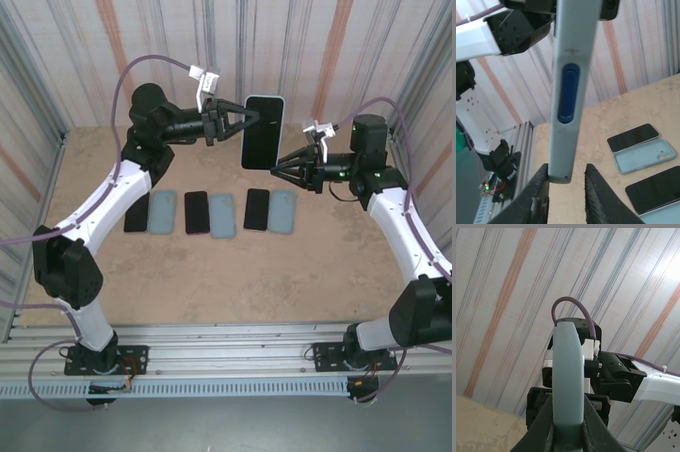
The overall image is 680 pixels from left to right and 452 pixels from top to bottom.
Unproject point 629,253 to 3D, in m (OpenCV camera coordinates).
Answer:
(0.196, -0.276, 0.599)

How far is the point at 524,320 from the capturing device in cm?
64.7

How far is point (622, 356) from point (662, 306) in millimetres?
407

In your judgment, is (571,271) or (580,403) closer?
(580,403)

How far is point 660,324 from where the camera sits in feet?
2.221

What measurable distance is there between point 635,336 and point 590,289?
0.783ft

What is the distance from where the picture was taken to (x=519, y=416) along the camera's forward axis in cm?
75.9

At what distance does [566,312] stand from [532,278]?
0.522 ft

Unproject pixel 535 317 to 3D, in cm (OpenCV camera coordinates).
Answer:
(-11.0, -7.8, 64.6)

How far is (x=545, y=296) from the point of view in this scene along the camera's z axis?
626 mm

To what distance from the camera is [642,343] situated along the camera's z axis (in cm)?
69.7

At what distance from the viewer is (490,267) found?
1.929 ft

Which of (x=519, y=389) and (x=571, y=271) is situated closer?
(x=571, y=271)

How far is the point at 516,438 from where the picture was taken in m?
0.602

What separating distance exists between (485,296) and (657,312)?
1.928 feet

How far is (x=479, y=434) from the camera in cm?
55.6

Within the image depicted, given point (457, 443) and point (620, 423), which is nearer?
point (457, 443)

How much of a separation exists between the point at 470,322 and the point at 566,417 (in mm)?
665

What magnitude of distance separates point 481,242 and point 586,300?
14.68 inches

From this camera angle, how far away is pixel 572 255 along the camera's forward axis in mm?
591

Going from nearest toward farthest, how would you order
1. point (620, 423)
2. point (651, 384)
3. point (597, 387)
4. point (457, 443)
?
1. point (597, 387)
2. point (651, 384)
3. point (457, 443)
4. point (620, 423)

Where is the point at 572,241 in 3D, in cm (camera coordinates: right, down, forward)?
(1.3, -30.8, 57.8)

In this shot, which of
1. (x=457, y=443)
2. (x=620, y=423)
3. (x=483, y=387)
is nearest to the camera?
(x=457, y=443)
